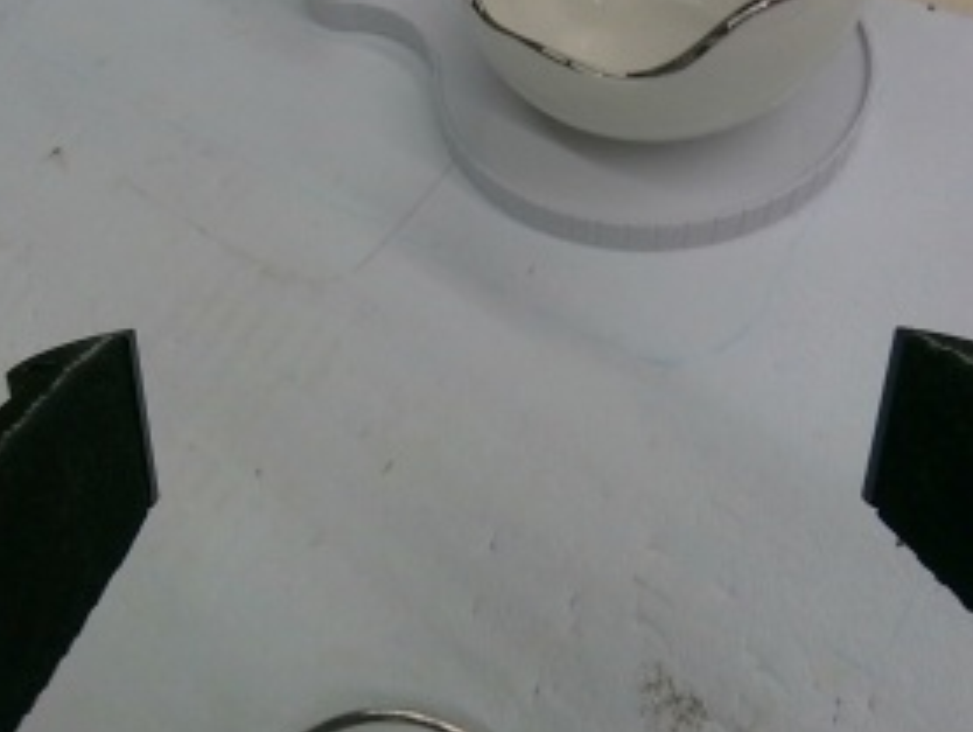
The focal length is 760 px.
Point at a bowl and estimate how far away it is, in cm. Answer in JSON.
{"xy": [659, 15], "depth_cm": 29.7}
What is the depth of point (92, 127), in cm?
35.1
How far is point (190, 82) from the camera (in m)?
0.356
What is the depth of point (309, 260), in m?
0.296
